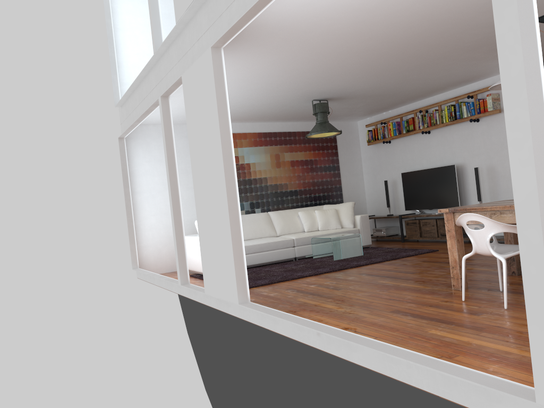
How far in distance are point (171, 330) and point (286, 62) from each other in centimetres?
552

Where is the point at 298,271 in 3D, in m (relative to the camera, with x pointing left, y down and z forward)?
(-0.35, 0.90, 6.30)

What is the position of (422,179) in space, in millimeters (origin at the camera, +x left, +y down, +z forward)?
(-2641, -435, 8290)

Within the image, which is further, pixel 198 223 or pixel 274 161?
pixel 274 161

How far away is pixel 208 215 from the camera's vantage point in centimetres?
421

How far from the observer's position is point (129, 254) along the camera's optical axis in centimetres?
893

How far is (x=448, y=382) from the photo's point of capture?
206 centimetres

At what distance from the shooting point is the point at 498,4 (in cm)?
159

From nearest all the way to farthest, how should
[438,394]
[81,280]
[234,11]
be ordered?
1. [438,394]
2. [234,11]
3. [81,280]

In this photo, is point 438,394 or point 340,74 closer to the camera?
point 438,394

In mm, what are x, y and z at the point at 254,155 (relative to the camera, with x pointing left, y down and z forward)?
(331, -905, 8775)

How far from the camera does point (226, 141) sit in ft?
12.5

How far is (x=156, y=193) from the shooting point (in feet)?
25.9

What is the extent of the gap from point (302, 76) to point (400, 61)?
47.3 inches

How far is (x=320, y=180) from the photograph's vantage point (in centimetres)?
944

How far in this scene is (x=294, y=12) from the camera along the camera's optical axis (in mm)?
3912

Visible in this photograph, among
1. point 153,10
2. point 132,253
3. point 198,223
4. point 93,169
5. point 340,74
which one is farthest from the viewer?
point 93,169

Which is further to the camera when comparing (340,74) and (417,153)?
(417,153)

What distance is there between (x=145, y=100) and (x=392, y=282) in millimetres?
3825

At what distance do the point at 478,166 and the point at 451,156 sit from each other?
1.78 feet

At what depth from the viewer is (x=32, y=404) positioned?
659cm

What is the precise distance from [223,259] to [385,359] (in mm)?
1887

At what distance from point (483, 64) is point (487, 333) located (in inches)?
180
